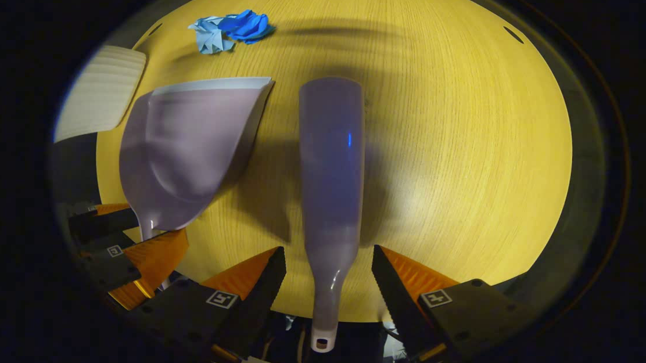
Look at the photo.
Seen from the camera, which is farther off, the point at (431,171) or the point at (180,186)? the point at (180,186)
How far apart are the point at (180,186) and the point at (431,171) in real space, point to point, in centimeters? 23.7 cm
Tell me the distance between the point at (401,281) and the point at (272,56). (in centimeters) 20.8 cm
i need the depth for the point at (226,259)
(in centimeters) 19.2 cm
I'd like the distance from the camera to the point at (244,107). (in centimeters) 13.5 cm
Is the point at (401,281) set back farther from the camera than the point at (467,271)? no
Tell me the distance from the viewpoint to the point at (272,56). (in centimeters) 12.6 cm
